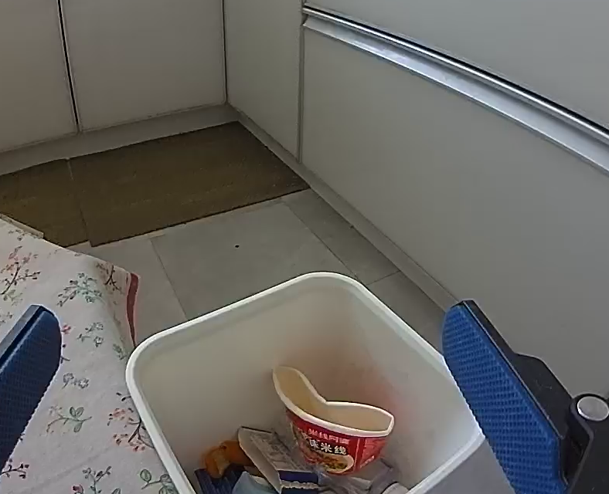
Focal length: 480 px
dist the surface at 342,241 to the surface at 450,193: 0.334 m
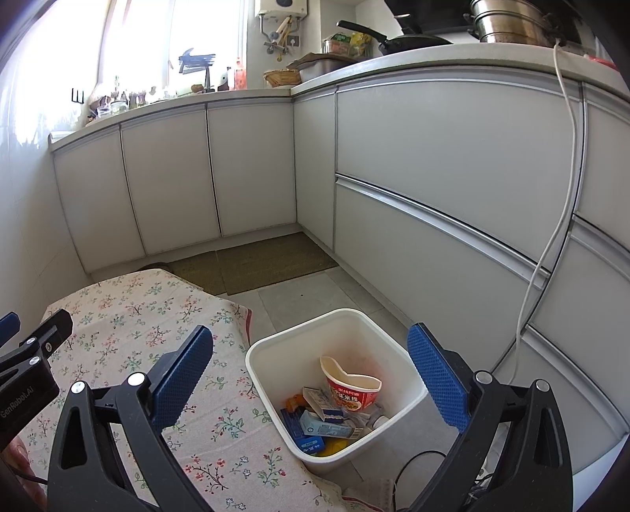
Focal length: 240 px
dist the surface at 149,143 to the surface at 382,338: 1.097 m
